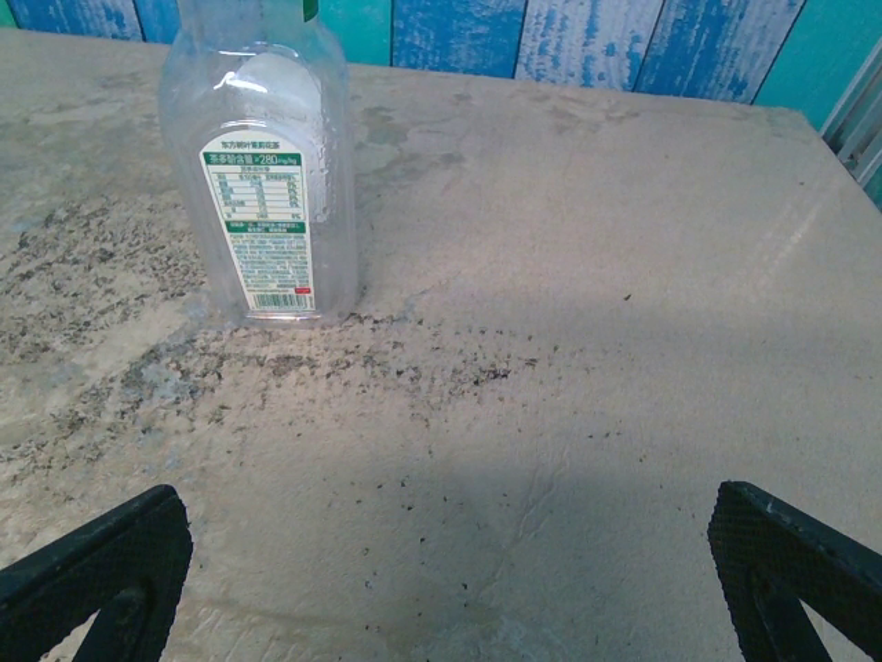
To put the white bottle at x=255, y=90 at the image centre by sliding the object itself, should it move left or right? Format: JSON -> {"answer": "right"}
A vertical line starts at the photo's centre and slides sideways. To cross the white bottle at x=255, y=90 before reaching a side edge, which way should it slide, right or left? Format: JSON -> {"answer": "left"}
